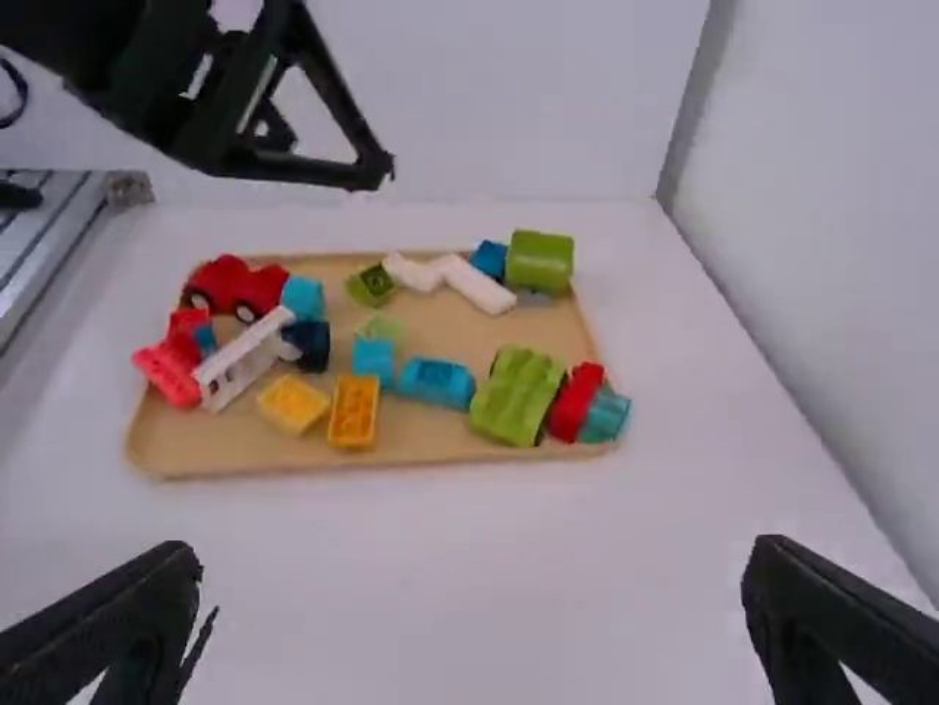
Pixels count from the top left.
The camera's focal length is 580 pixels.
<question>Which half of a non-mirrored copy of this photo contains the part of the tan tray near (173, 444), left or right?</question>
<answer>Left</answer>
<question>If you swept your gaze across the photo from one side edge to the other, which edge, right or left, should you start from to reach the yellow block near (291, 404) as early as possible?</question>
<answer>Left</answer>
